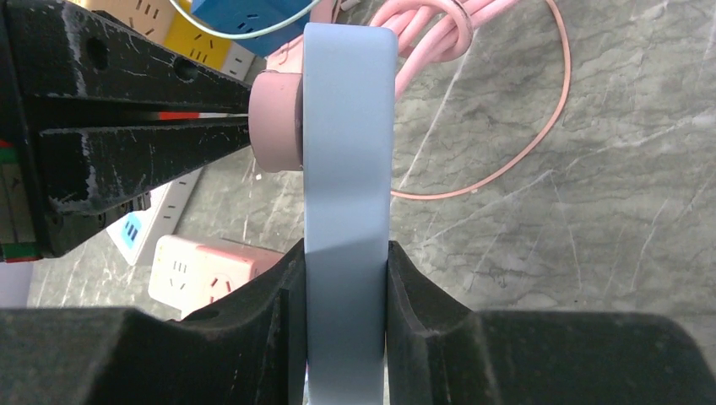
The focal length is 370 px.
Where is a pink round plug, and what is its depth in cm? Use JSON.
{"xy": [277, 97], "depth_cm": 11.3}
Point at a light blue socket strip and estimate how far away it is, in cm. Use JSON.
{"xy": [349, 51], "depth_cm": 10.2}
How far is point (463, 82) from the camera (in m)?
0.251
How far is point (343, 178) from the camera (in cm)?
11.0
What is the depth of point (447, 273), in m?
0.240
